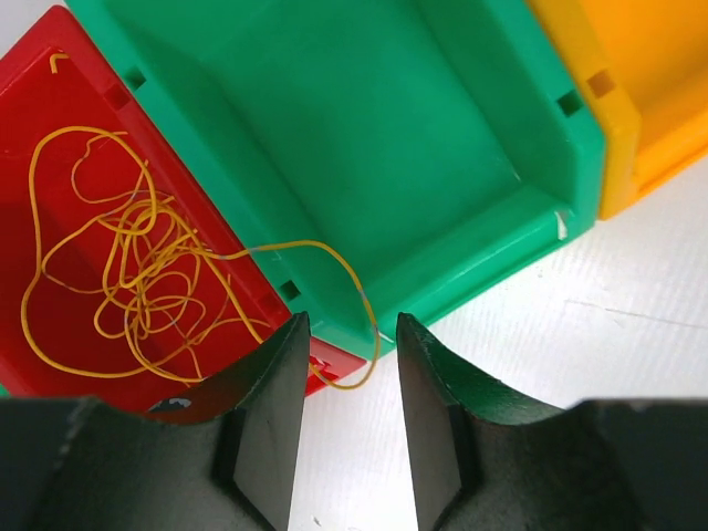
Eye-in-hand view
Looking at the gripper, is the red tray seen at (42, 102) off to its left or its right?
left
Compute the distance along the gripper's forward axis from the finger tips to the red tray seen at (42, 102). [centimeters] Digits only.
7.2
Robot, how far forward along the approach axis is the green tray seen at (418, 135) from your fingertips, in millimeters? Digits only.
105
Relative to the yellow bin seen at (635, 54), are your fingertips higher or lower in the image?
lower
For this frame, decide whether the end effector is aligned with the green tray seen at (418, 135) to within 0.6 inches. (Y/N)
N
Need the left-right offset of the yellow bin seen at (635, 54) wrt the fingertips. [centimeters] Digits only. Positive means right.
+12.8
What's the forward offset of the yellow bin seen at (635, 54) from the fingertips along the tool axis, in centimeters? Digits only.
11.8
